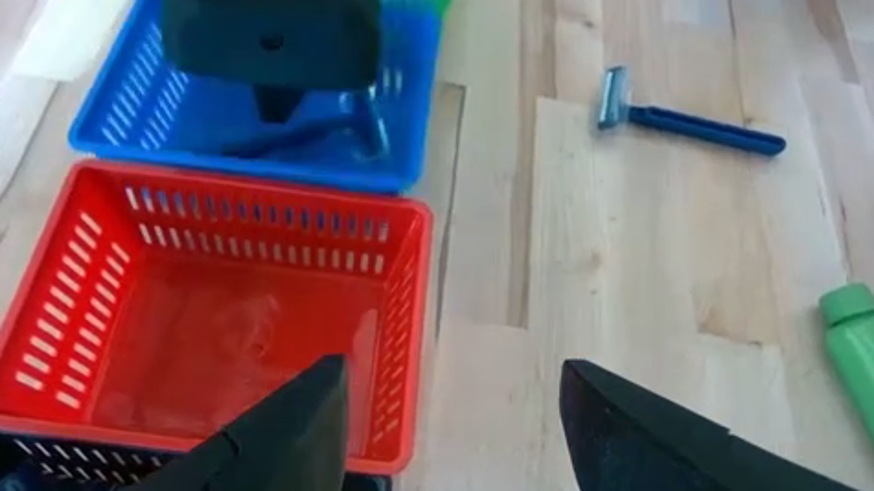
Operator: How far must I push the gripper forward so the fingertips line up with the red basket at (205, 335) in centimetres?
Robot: roughly 15.4 cm
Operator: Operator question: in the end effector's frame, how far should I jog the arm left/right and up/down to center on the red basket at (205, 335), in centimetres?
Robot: 10.2 cm to the left and 6.4 cm down
